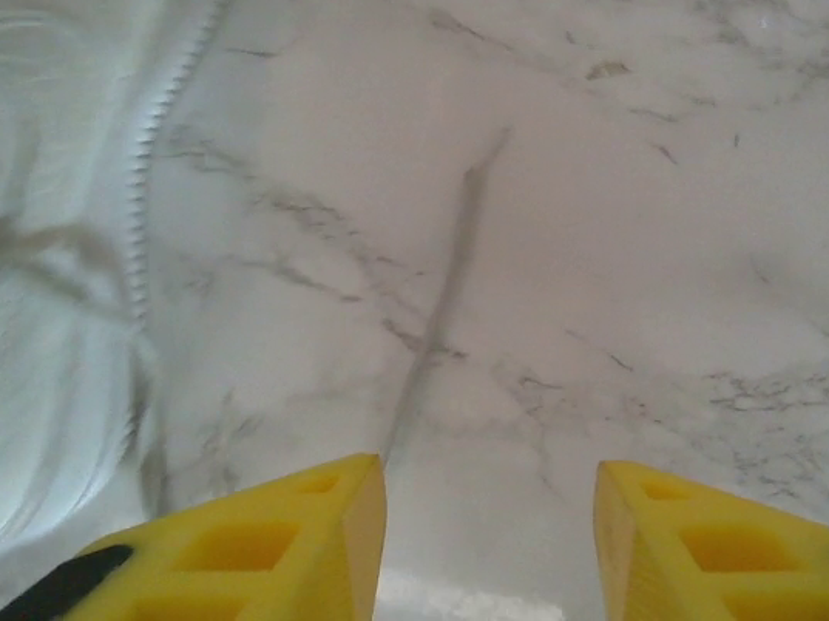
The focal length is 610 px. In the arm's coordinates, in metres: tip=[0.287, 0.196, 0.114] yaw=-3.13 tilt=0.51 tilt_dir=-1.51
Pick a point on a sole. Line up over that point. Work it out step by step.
Sole: at (71, 266)
Going straight down, the gripper lands at: (500, 393)
Error right in the picture ≈ -0.116 m
Error up in the picture ≈ 0.038 m
Picture right, in the arm's axes = (cos(yaw), sin(yaw)) = (cos(-3.13), sin(-3.13)) = (-1.000, -0.012)
Picture up, in the arm's axes = (-sin(yaw), cos(yaw)) = (0.012, -1.000)
Move = error right * picture right + error up * picture up = -0.116 * (-1.000, -0.012) + 0.038 * (0.012, -1.000) = (0.116, -0.037) m
Target = tip + move = (0.287, 0.196) + (0.116, -0.037) = (0.403, 0.159) m
Distance to move = sqrt(0.116^2 + (-0.037)^2) = 0.122 m
Lined up before moving (within 0.02 m)? 0.122 >= 0.02, so no
